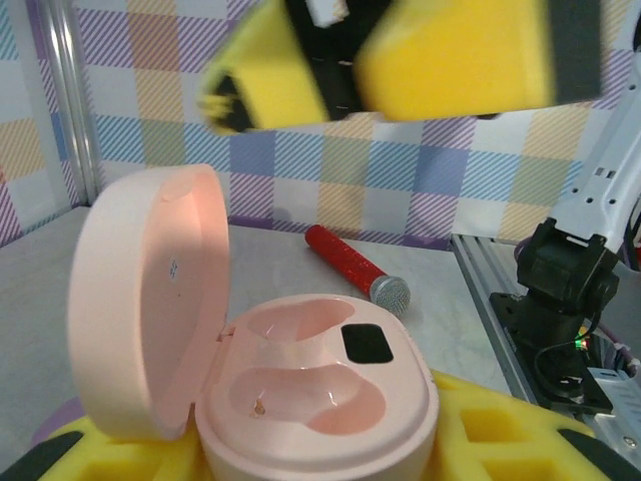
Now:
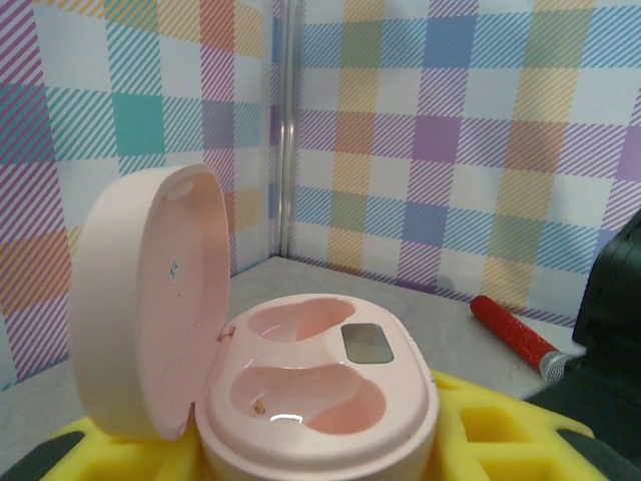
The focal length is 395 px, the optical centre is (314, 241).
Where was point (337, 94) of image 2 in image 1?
out of view
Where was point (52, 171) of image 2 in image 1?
out of view
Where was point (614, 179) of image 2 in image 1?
hidden
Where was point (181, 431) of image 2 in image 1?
on the gripper
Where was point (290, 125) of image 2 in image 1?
[65, 30]
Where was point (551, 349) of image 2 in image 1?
[380, 274]
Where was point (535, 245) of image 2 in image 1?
[364, 166]
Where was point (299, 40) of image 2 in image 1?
out of view
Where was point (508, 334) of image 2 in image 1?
[341, 263]
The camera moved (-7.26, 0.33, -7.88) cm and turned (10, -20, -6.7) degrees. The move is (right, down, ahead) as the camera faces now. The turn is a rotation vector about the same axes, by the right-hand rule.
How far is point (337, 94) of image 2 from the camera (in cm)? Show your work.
Same point in image 1: out of view, so can't triangulate
Depth by eye ≈ 85.7 cm
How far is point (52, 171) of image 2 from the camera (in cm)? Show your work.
Same point in image 1: out of view, so can't triangulate
Depth by eye ≈ 48.7 cm
